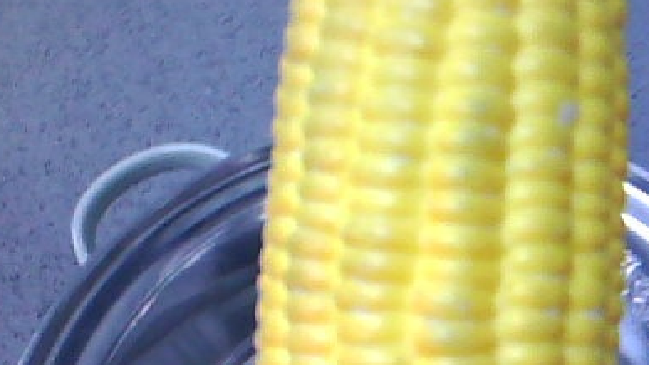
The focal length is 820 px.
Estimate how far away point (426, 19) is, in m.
0.087
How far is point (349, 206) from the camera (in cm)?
8.7
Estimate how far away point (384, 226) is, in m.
0.086
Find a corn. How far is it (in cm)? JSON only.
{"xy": [441, 305], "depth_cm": 8.5}
